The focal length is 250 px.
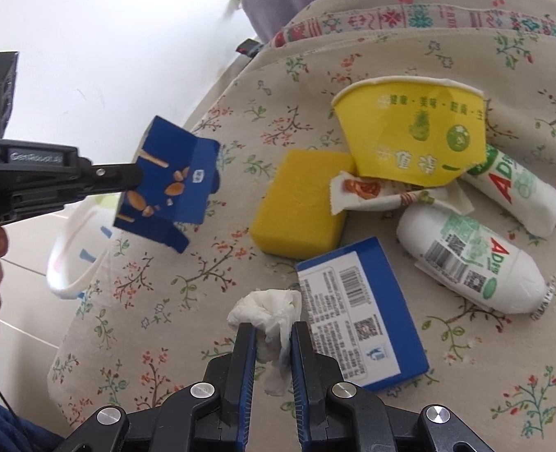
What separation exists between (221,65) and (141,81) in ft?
1.424

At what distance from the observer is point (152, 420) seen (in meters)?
0.054

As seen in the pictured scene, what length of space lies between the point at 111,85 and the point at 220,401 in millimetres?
812

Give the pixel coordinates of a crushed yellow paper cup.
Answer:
(412, 137)

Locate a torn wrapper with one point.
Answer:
[371,192]

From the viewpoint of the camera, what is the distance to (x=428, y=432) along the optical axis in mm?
44

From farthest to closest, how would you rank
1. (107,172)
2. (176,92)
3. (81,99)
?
(176,92) → (81,99) → (107,172)

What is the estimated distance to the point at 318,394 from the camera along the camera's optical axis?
0.065 m

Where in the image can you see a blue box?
(359, 314)

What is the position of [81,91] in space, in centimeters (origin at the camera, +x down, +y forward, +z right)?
(-36.0, 48.8, -50.3)

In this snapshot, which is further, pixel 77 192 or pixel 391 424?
pixel 77 192

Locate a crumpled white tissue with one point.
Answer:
(269, 310)

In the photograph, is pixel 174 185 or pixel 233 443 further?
pixel 174 185

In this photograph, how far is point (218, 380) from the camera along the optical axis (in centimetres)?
7.3

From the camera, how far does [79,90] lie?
0.478 metres

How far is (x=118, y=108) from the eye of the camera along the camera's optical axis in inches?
23.78

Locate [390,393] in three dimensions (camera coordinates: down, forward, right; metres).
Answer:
(0.094, 0.120, 0.065)

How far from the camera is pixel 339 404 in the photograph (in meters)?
0.060

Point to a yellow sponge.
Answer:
(299, 203)

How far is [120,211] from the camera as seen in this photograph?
0.198 metres

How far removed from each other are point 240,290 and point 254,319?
0.095 meters

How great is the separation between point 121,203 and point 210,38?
104.0 centimetres
